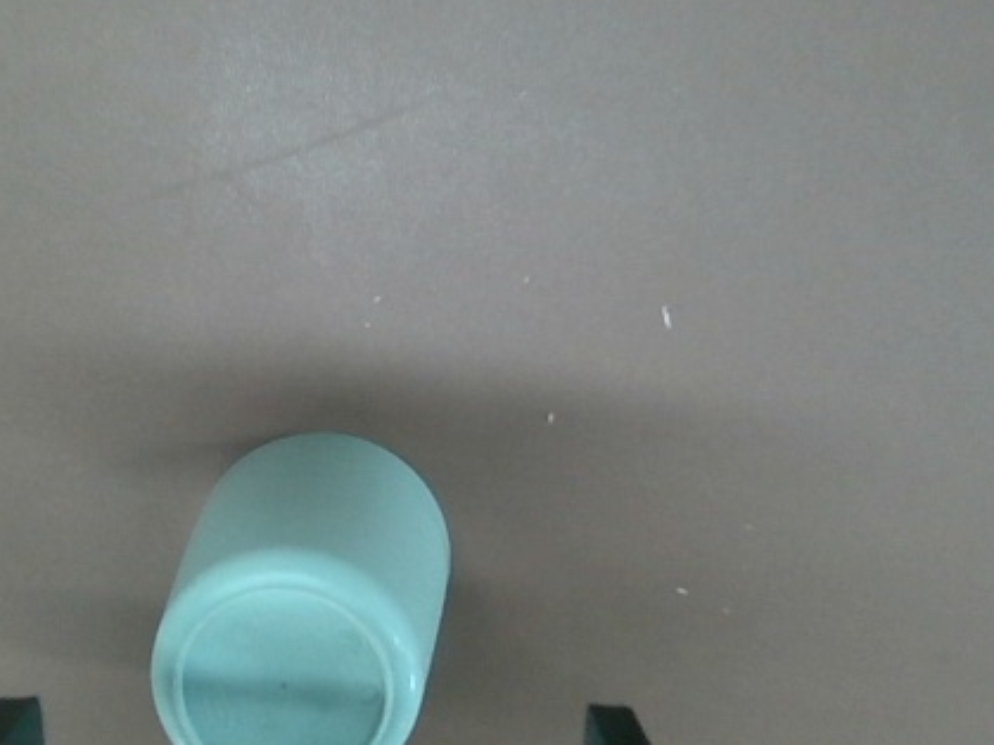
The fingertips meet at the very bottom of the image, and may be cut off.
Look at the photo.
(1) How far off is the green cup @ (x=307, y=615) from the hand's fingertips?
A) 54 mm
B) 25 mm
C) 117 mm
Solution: B
